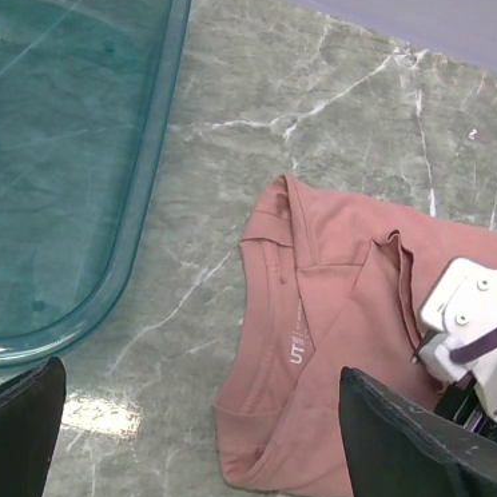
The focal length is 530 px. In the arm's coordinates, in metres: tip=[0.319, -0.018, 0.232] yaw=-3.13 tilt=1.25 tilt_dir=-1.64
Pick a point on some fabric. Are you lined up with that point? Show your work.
Fabric: at (344, 265)
Going straight down, the gripper lands at: (138, 453)
Gap right in the image ≈ 0.151 m
Gap up in the image ≈ 0.148 m
Image right, in the arm's axes = (cos(yaw), sin(yaw)) = (cos(-3.13), sin(-3.13)) = (-1.000, -0.012)
Image up, in the arm's axes = (-sin(yaw), cos(yaw)) = (0.012, -1.000)
Move = gap right × image right + gap up × image up = 0.151 × (-1.000, -0.012) + 0.148 × (0.012, -1.000) = (-0.149, -0.150) m
Target = tip + move = (0.319, -0.018) + (-0.149, -0.150) = (0.170, -0.168) m
Length of the move = √((-0.149)² + (-0.150)²) = 0.211 m
Lined up (within 0.02 m)? 0.211 ≥ 0.02, so no
